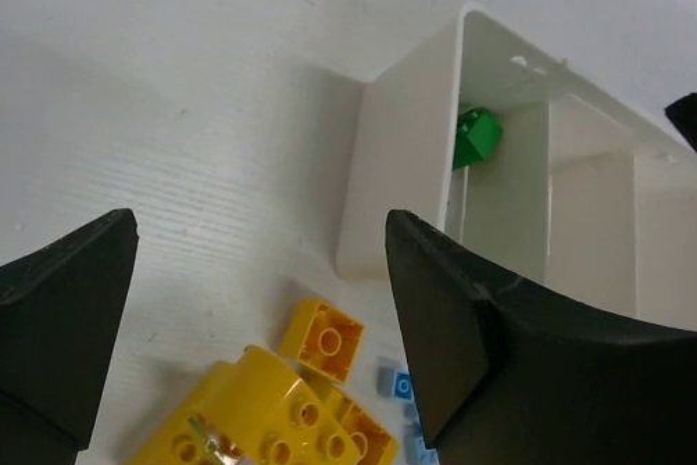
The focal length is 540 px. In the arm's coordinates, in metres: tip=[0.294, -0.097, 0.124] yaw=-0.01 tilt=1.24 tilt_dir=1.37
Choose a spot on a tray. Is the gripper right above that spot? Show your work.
Tray: at (403, 163)
Where the gripper would land: (148, 266)
Error right in the image ~ 0.105 m
Error up in the image ~ 0.050 m
Image right, in the arm's axes = (cos(yaw), sin(yaw)) = (cos(-0.01), sin(-0.01)) = (1.000, -0.010)
Image up, in the arm's axes = (-sin(yaw), cos(yaw)) = (0.010, 1.000)
Move = error right * image right + error up * image up = 0.105 * (1.000, -0.010) + 0.050 * (0.010, 1.000) = (0.105, 0.049) m
New position = tip + move = (0.294, -0.097) + (0.105, 0.049) = (0.399, -0.048) m
Distance to move = sqrt(0.105**2 + 0.049**2) = 0.116 m
Lined up (within 0.02 m)? 0.116 >= 0.02, so no
